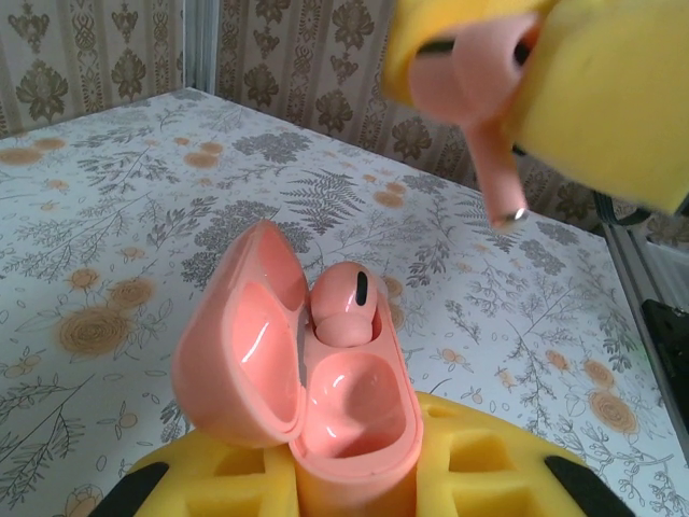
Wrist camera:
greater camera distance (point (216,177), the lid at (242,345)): point (216,177)
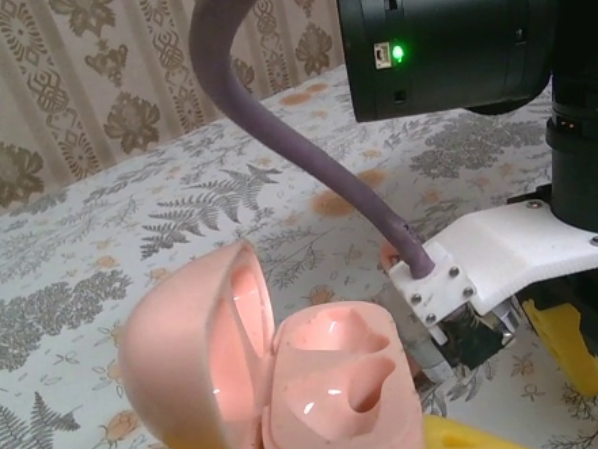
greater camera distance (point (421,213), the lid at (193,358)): point (421,213)
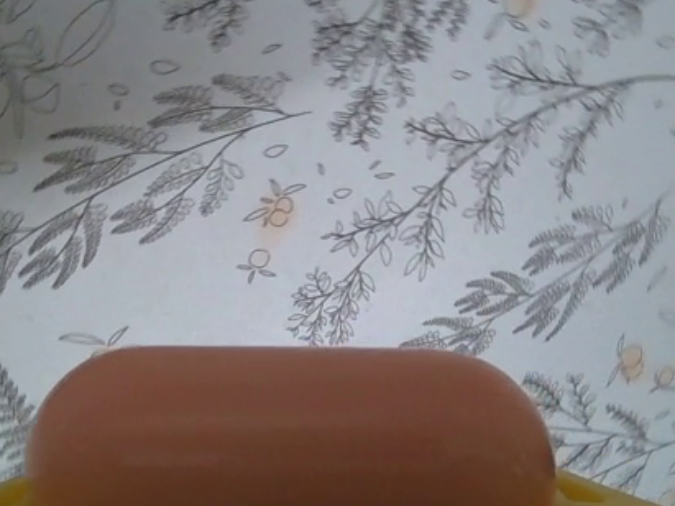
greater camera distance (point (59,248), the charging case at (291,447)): point (59,248)
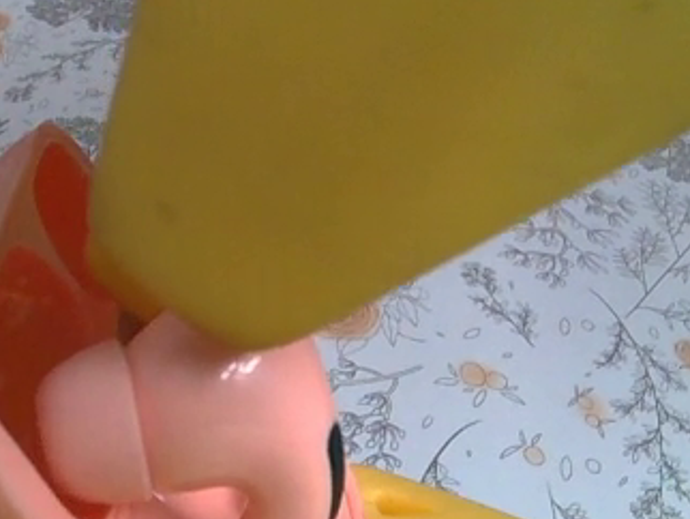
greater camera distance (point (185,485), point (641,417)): point (641,417)
